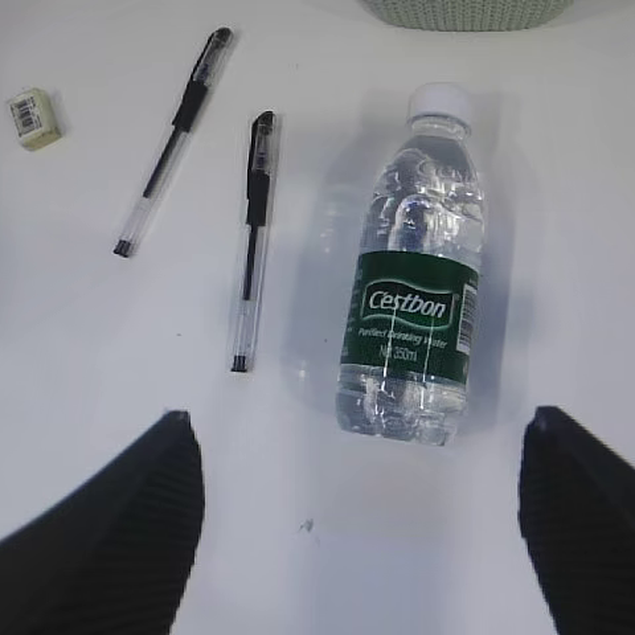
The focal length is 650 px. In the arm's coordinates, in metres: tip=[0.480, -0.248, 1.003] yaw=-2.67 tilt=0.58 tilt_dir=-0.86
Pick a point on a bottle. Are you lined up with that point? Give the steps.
Bottle: at (414, 298)
Going straight down, the gripper lands at: (407, 400)
Error right in the image ≈ 0.003 m
Error up in the image ≈ 0.044 m
Image right, in the arm's axes = (cos(yaw), sin(yaw)) = (cos(-2.67), sin(-2.67)) = (-0.891, -0.454)
Image up, in the arm's axes = (-sin(yaw), cos(yaw)) = (0.454, -0.891)
Move = error right × image right + error up × image up = 0.003 × (-0.891, -0.454) + 0.044 × (0.454, -0.891) = (0.017, -0.041) m
Goal = tip + move = (0.480, -0.248) + (0.017, -0.041) = (0.497, -0.289) m
Length of the move = √(0.017² + (-0.041)²) = 0.044 m
Lined up (within 0.02 m)? 0.044 ≥ 0.02, so no
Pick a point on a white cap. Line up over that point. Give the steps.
White cap: at (446, 99)
Going straight down, the gripper lands at: (407, 400)
Error right in the image ≈ 0.020 m
Error up in the image ≈ 0.146 m
Image right, in the arm's axes = (cos(yaw), sin(yaw)) = (cos(-2.67), sin(-2.67)) = (-0.891, -0.454)
Image up, in the arm's axes = (-sin(yaw), cos(yaw)) = (0.454, -0.891)
Move = error right × image right + error up × image up = 0.020 × (-0.891, -0.454) + 0.146 × (0.454, -0.891) = (0.048, -0.139) m
Goal = tip + move = (0.480, -0.248) + (0.048, -0.139) = (0.528, -0.387) m
Length of the move = √(0.048² + (-0.139)²) = 0.147 m
Lined up before moving (within 0.02 m)? 0.147 ≥ 0.02, so no
